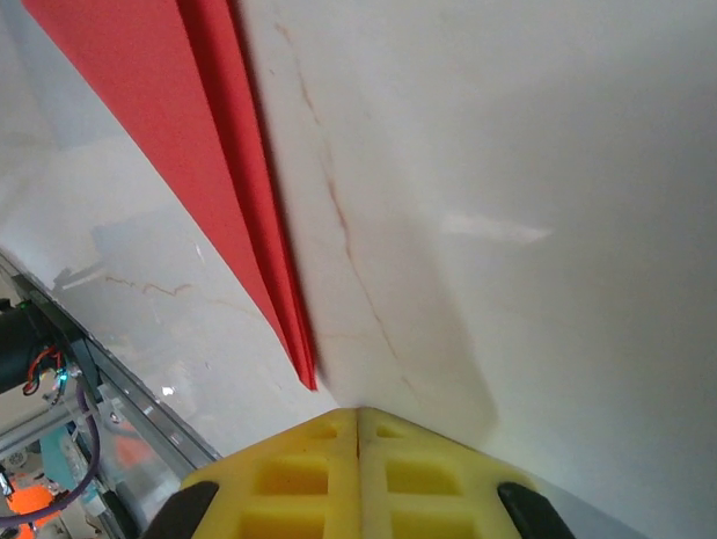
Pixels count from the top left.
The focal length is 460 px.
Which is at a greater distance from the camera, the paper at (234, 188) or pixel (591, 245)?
The paper at (234, 188).
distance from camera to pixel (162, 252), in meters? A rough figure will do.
0.14 meters.
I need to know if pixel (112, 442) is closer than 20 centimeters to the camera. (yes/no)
No.
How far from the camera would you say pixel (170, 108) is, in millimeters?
94 millimeters.
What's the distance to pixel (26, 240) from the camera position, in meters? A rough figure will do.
0.34 meters.
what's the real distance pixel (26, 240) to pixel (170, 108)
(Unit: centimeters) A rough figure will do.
33 centimeters.
